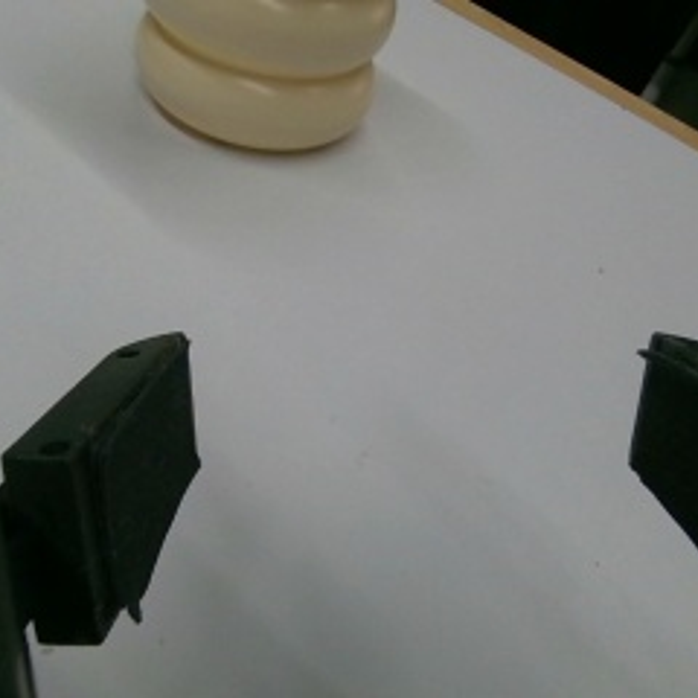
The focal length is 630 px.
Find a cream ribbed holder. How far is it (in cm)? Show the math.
Location: (254, 65)
Endpoints: (143, 75), (373, 75)
Size in the image = 373 - 143 = 230 px
Actual size: about 9.2 cm
Depth = focal length * actual size / size in the image = 630 * 9.2 / 230 = 25.2 cm
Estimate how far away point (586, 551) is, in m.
0.179
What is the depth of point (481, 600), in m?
0.162
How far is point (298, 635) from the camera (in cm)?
14.5
